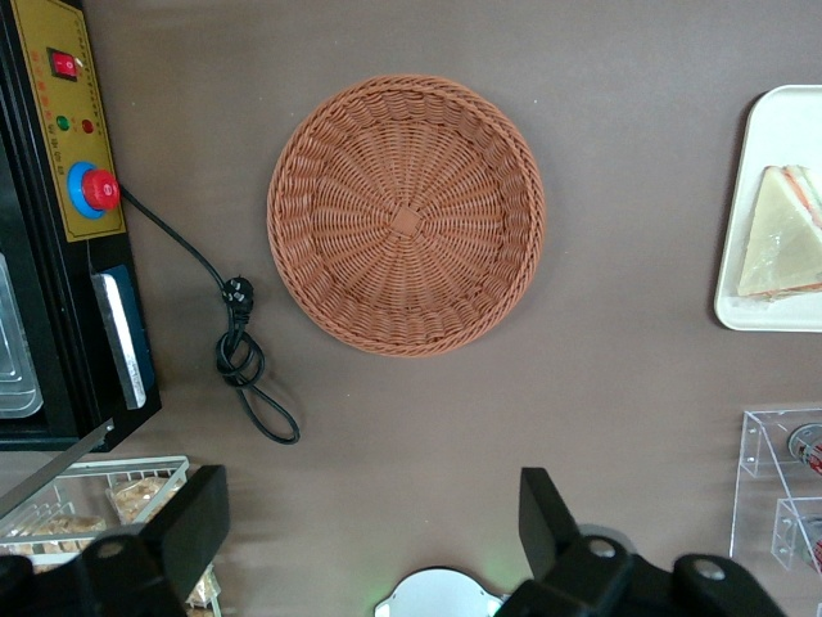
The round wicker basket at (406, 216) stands 0.059 metres high.
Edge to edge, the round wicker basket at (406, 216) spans 0.290 metres.
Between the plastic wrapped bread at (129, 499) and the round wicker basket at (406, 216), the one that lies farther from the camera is the plastic wrapped bread.
